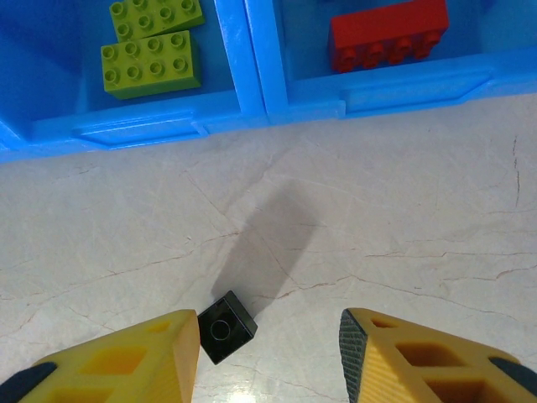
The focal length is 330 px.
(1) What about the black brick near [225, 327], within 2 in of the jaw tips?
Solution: no
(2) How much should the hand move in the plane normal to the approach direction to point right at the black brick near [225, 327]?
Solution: 1.1 in left and 3.6 in down
